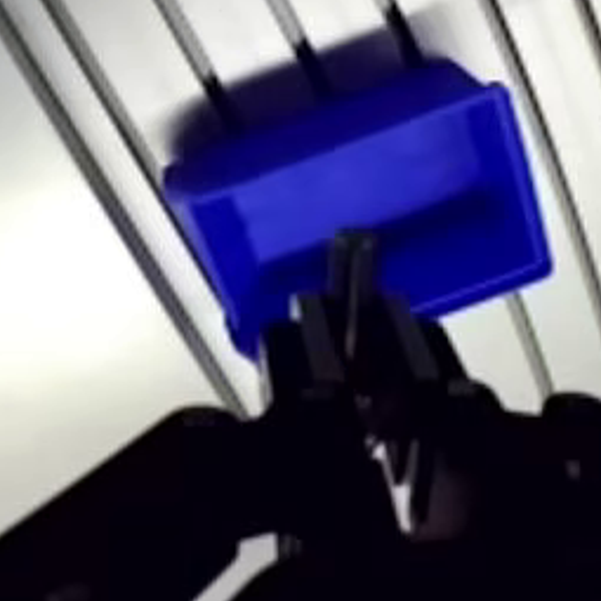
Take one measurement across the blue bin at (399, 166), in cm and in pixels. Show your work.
Actual size ≈ 16.9 cm
Edge pixels: (205, 270), (525, 158)
Size in pixels = √((525 - 205)² + (270 - 158)²) = 339 px
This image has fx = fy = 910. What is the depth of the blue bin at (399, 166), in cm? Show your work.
Depth = focal length · actual size / size in pixels = 910 · 16.9 / 339 = 45.4 cm
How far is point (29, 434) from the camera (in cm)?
53.4
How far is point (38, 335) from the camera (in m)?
0.507
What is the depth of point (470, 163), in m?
0.477
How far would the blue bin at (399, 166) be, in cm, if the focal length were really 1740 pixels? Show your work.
Depth = focal length · actual size / size in pixels = 1740 · 16.9 / 339 = 86.7 cm
